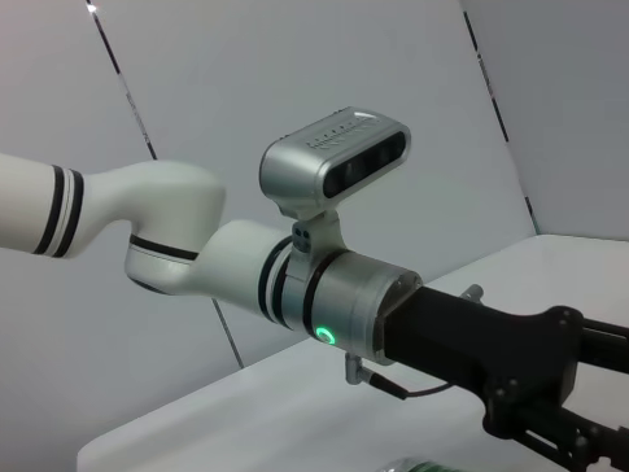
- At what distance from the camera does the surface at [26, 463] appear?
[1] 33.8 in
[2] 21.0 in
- 1
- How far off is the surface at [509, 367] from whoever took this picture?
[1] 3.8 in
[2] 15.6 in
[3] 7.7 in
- 2
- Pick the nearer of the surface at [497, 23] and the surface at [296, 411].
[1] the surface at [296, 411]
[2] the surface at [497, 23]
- 1
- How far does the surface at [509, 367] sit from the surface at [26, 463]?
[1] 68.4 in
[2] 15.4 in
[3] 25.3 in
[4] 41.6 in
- 3
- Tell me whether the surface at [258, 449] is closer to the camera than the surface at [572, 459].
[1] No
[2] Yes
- 1
